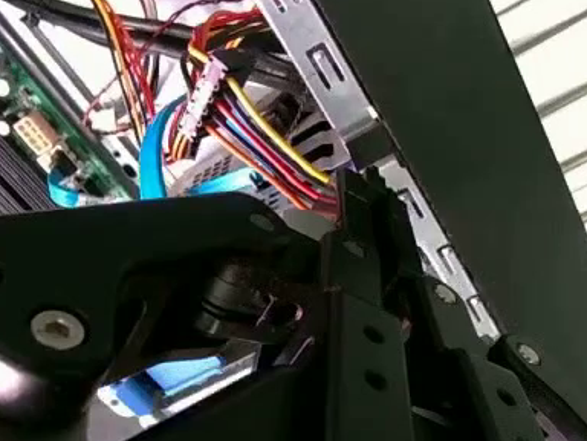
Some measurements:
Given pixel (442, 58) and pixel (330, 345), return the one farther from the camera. It's pixel (442, 58).
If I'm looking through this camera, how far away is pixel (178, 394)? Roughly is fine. Approximately 23cm.
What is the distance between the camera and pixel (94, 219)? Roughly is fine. About 9cm.
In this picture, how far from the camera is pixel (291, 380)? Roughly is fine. 8cm or so.
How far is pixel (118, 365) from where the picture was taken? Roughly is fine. I'd estimate 10cm.
